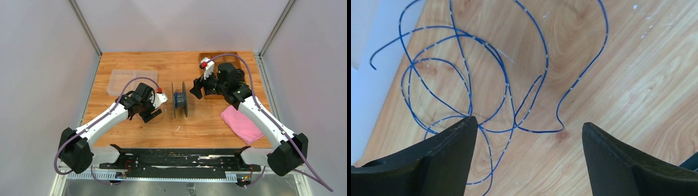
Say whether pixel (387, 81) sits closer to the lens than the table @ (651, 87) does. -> Nope.
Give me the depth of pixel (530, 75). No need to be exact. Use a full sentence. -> In this image, the depth of pixel (530, 75) is roughly 23 cm.
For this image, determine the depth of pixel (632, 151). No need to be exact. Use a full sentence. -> From where the picture was taken, pixel (632, 151) is about 9 cm away.
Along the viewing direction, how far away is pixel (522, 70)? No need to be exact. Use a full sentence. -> In camera coordinates, pixel (522, 70) has a depth of 23 cm.
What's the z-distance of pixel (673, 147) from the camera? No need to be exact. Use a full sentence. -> Pixel (673, 147) lies at roughly 23 cm from the camera.
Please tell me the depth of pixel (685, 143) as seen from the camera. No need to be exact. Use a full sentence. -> The image puts pixel (685, 143) at a depth of 22 cm.
